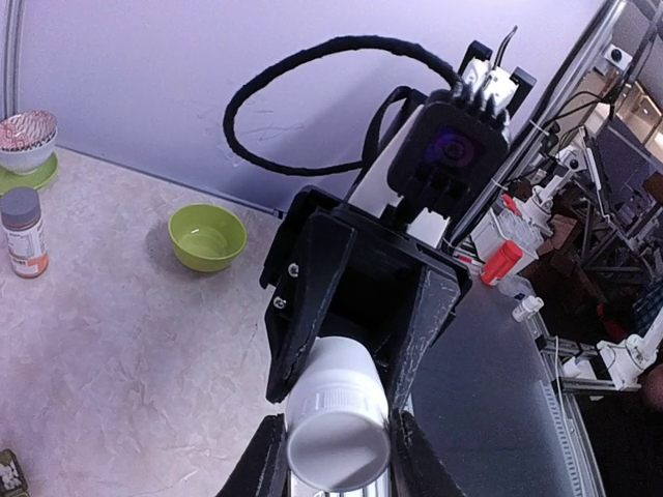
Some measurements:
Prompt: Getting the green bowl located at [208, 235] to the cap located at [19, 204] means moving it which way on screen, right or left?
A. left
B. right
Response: A

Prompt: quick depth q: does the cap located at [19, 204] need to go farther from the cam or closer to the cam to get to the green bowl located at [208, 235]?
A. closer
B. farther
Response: B

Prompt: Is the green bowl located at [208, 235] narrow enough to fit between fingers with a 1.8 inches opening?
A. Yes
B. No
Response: B

